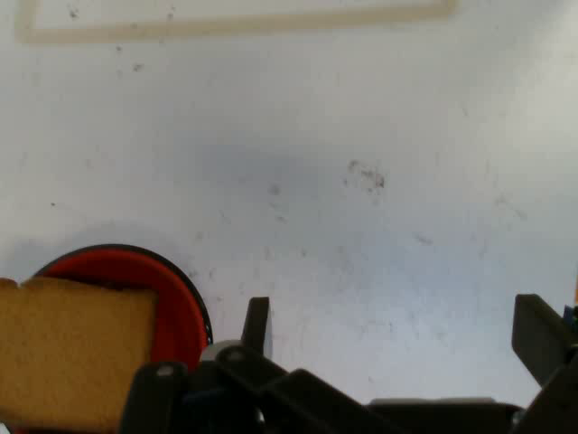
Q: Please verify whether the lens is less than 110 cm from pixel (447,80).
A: Yes.
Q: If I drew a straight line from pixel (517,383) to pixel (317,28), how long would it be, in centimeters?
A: 34.2
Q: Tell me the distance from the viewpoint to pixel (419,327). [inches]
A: 16.6
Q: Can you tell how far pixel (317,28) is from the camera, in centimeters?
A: 50.2
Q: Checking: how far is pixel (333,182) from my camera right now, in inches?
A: 18.0
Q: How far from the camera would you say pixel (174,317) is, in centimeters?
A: 42.2
